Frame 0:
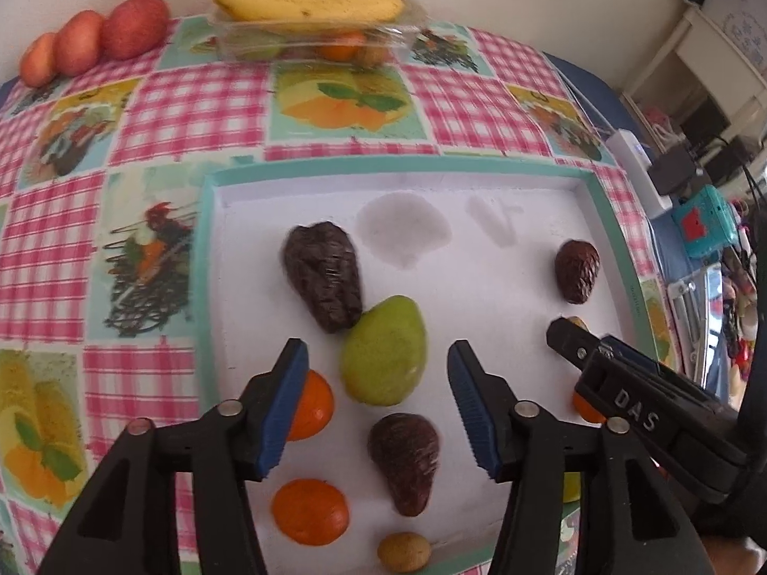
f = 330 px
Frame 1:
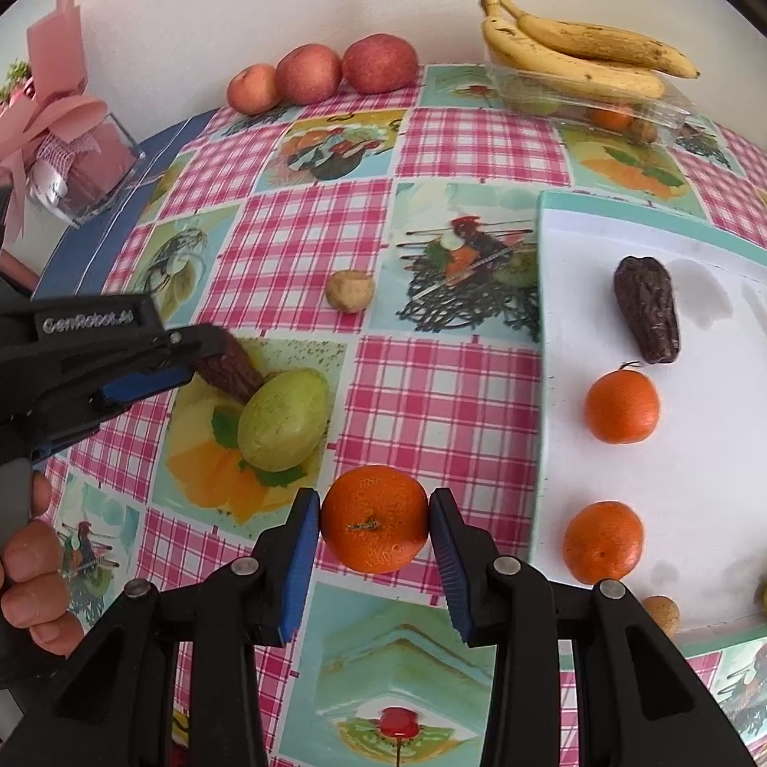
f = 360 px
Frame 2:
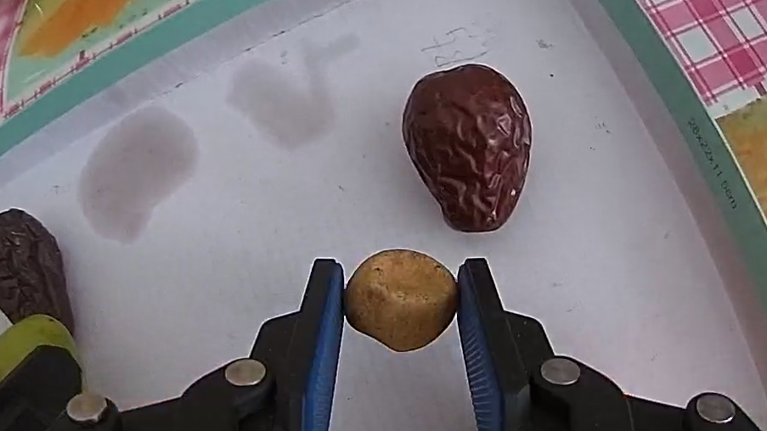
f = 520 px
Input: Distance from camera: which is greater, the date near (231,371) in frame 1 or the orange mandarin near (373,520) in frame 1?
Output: The date.
